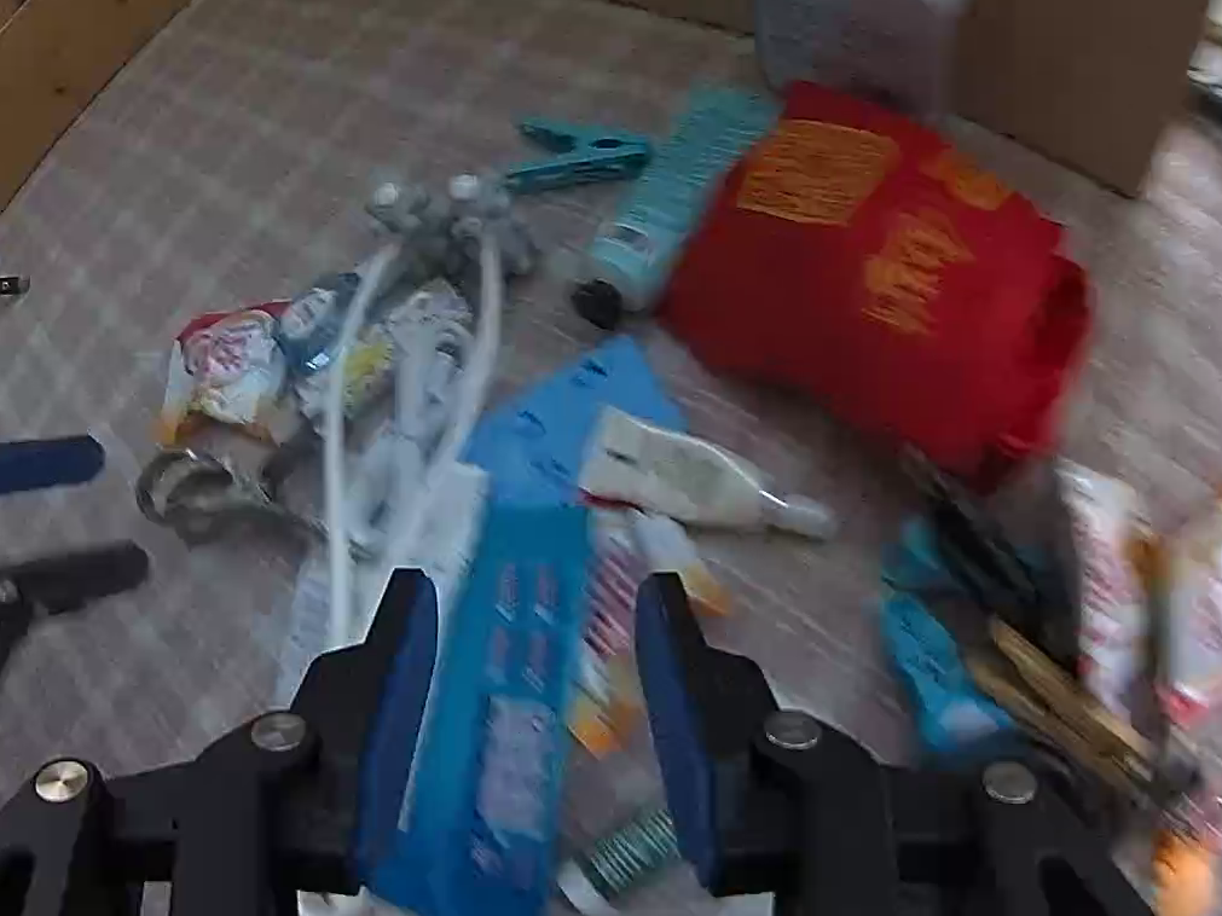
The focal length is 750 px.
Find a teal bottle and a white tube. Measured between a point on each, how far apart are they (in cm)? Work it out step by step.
Teal bottle: pixel (654, 209), depth ≈ 22.3 cm
White tube: pixel (690, 487), depth ≈ 19.3 cm
Gap across the image ≈ 8.2 cm
Depth gap = 22.3 − 19.3 = 3.0 cm
Distance = √(gap across the image² + depth gap²) = √(8.2² + 3.0²) = 8.7 cm
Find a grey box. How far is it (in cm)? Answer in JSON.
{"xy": [859, 4], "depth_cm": 18.5}
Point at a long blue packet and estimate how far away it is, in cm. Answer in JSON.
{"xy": [521, 680], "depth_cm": 18.1}
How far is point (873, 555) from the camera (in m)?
0.180
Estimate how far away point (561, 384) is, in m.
0.220
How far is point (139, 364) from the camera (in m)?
0.292
